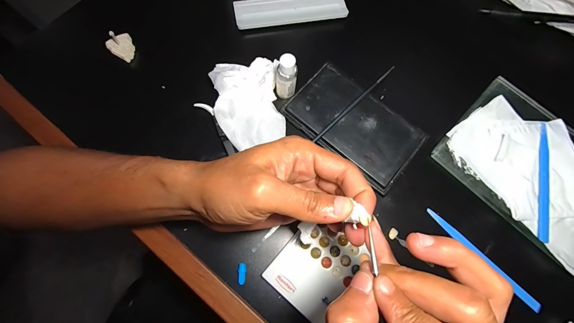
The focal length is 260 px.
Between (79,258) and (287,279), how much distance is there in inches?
41.71

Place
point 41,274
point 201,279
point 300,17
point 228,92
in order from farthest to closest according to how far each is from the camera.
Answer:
point 41,274
point 300,17
point 228,92
point 201,279

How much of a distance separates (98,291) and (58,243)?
22.0 centimetres

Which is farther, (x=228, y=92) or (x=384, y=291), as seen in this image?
(x=228, y=92)

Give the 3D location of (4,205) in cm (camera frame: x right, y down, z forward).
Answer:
(-23.4, 3.6, 21.8)

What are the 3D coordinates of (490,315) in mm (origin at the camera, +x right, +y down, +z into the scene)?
(92, 70, 119)

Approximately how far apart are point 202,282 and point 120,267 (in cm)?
95.8

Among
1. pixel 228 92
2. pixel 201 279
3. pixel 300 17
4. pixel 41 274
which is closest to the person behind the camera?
pixel 201 279

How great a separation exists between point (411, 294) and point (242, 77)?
262mm

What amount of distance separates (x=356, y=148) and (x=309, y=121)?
0.202 ft

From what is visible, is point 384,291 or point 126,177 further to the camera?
point 126,177

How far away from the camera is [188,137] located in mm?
329

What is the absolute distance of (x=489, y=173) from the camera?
29.6cm

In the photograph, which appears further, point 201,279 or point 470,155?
point 470,155

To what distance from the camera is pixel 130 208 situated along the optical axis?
210mm

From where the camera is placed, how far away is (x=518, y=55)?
37.4 centimetres

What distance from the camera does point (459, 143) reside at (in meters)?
0.301

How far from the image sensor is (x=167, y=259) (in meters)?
0.264

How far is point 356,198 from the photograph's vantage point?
0.591 feet

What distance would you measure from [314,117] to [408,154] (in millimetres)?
113

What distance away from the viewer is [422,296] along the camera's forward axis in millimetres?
131

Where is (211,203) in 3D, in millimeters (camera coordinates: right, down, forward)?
(-50, 28, 174)

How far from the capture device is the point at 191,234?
27.9 cm
